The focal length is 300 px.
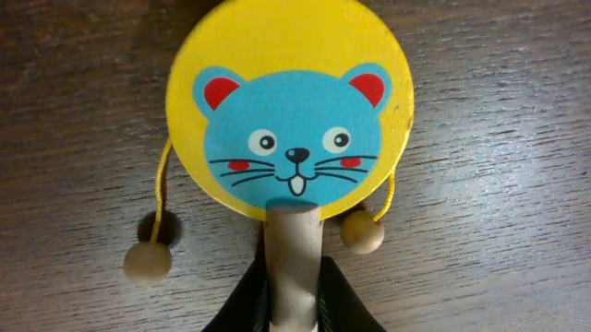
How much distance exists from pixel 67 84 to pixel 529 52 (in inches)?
4.13

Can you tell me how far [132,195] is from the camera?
8.0 centimetres

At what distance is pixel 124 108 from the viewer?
0.068 metres

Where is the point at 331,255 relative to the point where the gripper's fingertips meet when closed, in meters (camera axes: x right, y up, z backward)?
(0.013, 0.004, -0.003)

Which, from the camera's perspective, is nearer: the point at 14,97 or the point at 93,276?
the point at 14,97

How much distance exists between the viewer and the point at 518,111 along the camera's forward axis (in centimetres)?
7.8

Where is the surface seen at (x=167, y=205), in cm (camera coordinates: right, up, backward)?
(-3.6, -1.1, -8.3)

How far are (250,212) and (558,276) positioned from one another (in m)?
0.125

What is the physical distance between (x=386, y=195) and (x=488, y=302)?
78mm

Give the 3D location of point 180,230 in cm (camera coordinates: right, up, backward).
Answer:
(-3.4, -1.9, -8.8)

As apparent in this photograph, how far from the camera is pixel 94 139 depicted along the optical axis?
7.1cm

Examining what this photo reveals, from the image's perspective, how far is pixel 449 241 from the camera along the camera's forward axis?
0.100 m

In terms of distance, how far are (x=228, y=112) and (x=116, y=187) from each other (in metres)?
0.040

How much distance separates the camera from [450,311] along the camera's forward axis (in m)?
0.122

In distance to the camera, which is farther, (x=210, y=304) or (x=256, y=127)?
(x=210, y=304)

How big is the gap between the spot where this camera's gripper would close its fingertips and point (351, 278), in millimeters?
24

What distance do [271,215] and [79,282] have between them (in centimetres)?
7.1

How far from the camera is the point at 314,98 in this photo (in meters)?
0.063

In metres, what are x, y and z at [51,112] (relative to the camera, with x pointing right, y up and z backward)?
(-0.056, 0.012, -0.067)

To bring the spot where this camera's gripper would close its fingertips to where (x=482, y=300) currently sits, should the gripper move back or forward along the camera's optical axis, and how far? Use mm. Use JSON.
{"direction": "forward", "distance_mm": 25}

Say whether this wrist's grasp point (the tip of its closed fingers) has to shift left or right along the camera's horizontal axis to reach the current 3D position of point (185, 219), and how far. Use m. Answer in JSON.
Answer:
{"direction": "left", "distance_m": 0.031}

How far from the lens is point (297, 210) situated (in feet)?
0.245

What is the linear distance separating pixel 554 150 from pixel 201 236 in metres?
0.106

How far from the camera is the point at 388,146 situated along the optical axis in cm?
6.9

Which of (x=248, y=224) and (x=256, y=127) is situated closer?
(x=256, y=127)
